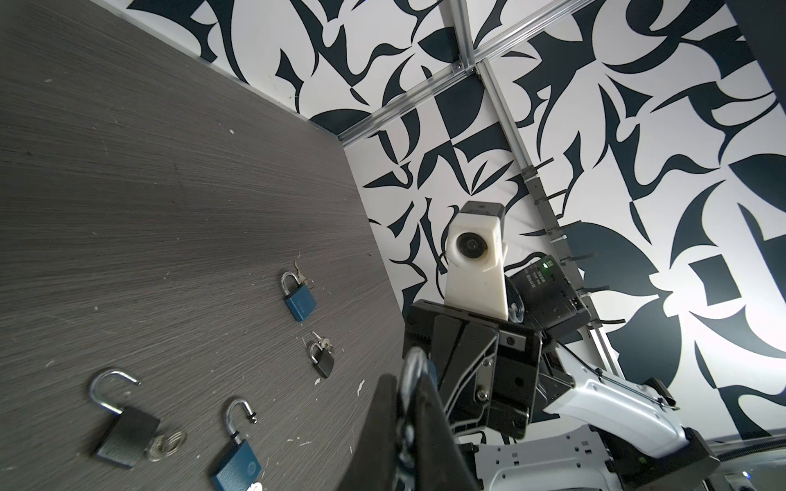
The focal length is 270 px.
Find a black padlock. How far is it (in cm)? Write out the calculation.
Pixel: (320, 355)
Endpoints: (313, 343), (330, 373)
Size in the image = √((330 − 313)² + (373 − 343)²) = 34 px
Physical size ≈ 5.1 cm
Distance = focal length × physical size / size in the image = 270 × 5.1 / 34 = 40.5 cm
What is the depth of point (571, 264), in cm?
66.3
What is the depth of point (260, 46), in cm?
49.5
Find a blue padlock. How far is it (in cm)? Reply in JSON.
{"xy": [238, 469], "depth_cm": 26.9}
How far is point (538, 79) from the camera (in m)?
0.71
